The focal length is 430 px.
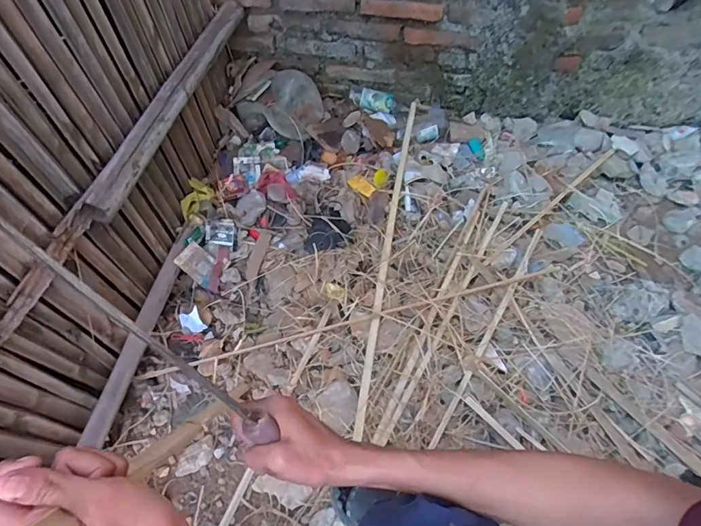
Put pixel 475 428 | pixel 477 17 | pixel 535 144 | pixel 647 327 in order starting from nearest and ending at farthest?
pixel 475 428
pixel 647 327
pixel 477 17
pixel 535 144

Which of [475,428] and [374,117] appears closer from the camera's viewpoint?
[475,428]

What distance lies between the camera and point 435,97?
1373 millimetres

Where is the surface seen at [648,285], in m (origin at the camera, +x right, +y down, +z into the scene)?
(0.716, 0.055, 1.096)

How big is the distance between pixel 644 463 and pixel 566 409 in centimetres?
15.5

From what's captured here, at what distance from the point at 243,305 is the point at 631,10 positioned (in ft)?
4.098

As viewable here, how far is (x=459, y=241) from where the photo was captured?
44.06 inches

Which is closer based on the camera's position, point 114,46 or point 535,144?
point 114,46

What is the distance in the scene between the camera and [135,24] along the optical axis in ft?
2.942

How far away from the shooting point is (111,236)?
89.7cm

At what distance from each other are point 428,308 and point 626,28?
927 mm

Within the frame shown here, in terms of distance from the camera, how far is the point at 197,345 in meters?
1.051

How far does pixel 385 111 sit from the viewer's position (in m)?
1.375

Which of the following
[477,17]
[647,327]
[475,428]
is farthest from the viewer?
[477,17]

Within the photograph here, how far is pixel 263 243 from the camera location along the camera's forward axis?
114.8 cm

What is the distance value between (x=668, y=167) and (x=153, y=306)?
1460 mm

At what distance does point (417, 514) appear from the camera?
0.367 meters

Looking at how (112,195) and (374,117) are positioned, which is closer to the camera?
(112,195)

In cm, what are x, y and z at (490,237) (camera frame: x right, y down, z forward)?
(35.6, -6.6, 114.2)

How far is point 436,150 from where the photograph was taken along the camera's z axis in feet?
4.351

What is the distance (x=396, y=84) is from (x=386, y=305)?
0.736 meters

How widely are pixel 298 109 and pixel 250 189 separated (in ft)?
1.035

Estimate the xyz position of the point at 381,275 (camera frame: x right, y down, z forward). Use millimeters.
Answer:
(75, 31, 1078)
